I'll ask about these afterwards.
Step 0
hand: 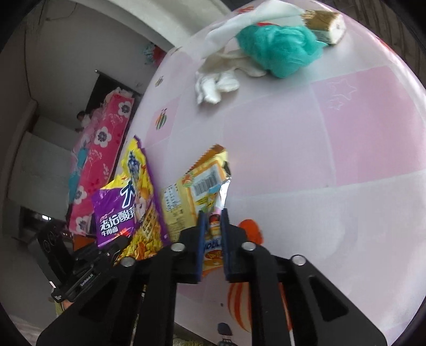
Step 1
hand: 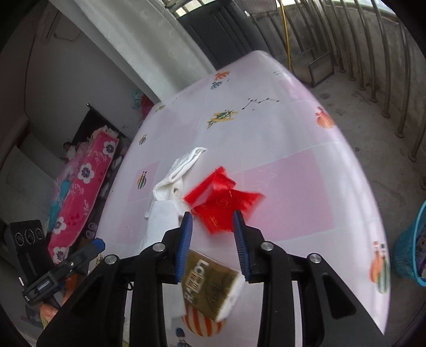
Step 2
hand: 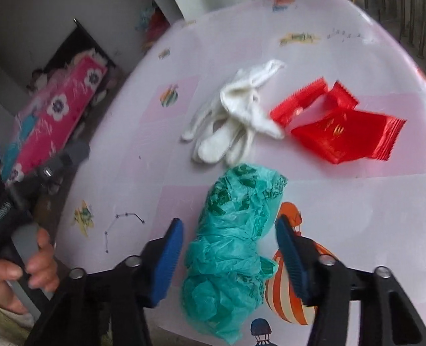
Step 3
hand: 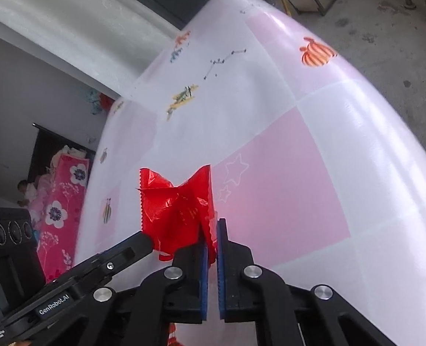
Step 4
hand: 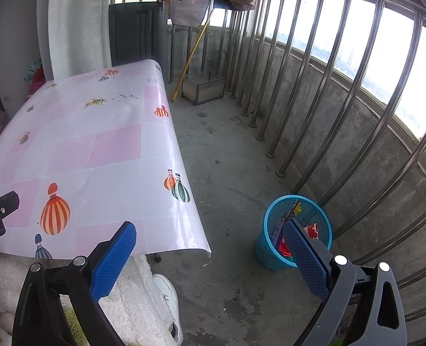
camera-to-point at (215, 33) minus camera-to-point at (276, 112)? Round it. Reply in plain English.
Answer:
By about 14 inches.
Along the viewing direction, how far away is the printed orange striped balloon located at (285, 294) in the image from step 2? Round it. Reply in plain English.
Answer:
Somewhere near 5 inches.
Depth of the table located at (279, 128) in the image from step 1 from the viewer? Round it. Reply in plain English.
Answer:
Looks like 9 inches.
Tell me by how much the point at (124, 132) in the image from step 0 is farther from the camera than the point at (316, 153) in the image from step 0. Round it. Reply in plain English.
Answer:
Around 73 inches, I think.
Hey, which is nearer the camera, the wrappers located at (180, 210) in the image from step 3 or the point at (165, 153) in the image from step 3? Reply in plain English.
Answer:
Pretty sure it's the wrappers located at (180, 210) in the image from step 3.
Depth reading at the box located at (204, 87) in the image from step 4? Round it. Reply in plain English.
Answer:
It's roughly 51 inches from the lens.
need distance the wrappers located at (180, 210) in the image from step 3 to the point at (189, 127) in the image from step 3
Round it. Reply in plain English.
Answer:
Approximately 6 inches.
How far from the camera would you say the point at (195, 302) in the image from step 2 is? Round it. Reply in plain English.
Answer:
About 4 inches from the camera.
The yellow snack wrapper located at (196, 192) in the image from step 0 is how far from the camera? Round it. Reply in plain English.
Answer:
It's roughly 5 inches from the lens.
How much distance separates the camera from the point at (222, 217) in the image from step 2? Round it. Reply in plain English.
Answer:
It's 5 inches away.
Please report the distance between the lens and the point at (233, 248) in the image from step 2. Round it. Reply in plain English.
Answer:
Depth: 4 inches.
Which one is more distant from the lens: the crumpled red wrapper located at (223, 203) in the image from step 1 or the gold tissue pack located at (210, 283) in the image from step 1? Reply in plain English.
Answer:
The crumpled red wrapper is the farther one.
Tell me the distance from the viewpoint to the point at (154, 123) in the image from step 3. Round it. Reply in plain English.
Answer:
I'd say 14 inches.
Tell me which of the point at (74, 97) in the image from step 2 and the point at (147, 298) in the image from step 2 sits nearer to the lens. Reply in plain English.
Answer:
the point at (147, 298) in the image from step 2
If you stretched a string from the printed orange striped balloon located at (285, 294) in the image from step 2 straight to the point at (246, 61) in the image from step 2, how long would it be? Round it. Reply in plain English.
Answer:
Close to 12 inches.
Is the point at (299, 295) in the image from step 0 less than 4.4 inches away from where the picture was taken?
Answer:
yes
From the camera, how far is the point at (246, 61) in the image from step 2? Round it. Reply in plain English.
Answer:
The depth is 11 inches.
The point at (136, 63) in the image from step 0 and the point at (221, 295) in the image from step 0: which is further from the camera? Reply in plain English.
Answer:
The point at (136, 63) in the image from step 0, by depth.
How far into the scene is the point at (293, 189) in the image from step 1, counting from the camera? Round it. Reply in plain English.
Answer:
Approximately 6 inches.
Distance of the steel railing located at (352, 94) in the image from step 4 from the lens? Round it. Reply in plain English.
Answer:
Its depth is about 18 inches.
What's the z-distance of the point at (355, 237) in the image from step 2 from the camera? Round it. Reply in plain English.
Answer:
Close to 5 inches.
